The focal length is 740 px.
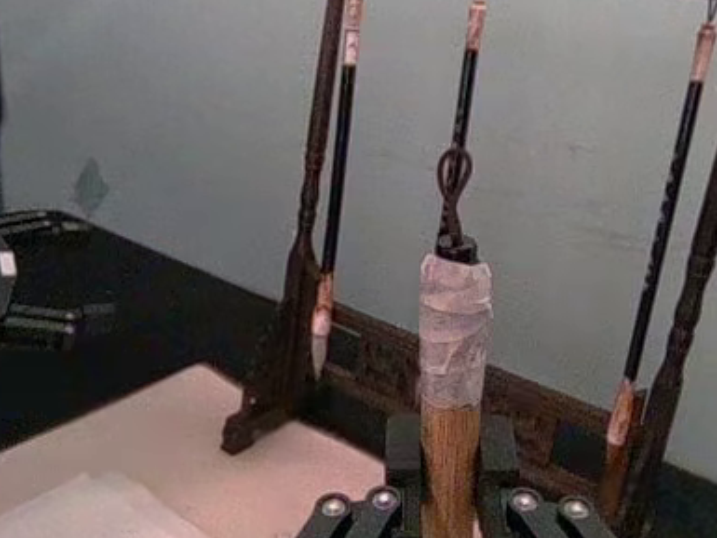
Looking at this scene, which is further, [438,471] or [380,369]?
[380,369]

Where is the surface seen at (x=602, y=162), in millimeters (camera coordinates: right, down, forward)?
(181, -79, 528)

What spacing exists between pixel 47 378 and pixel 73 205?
1.317ft

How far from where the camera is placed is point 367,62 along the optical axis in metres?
0.632

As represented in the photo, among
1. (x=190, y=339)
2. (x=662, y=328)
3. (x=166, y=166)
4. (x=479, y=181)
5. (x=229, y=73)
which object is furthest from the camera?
(x=166, y=166)

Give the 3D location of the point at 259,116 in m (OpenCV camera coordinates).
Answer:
(-0.097, -0.151, 0.724)

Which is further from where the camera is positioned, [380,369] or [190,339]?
[190,339]

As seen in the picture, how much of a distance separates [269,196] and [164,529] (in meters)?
0.370

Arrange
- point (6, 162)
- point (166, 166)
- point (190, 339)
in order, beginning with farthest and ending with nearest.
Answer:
point (6, 162) > point (166, 166) > point (190, 339)

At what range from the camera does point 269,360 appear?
518 mm

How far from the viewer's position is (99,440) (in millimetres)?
530

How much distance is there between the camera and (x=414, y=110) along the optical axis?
0.617 m

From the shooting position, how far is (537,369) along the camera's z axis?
1.977 feet

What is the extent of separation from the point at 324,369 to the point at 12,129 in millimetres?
703

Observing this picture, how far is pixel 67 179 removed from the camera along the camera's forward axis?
94.8 centimetres

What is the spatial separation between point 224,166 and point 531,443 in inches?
18.35

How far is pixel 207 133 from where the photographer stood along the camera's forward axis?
775 mm

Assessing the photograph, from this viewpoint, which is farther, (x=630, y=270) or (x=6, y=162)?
(x=6, y=162)

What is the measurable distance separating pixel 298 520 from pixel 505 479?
346 millimetres

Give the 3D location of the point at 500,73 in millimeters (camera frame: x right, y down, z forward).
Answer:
(111, -154, 560)

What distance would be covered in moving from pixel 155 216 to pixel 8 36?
0.338m

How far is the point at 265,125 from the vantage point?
0.723m

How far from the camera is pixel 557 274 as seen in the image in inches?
22.52
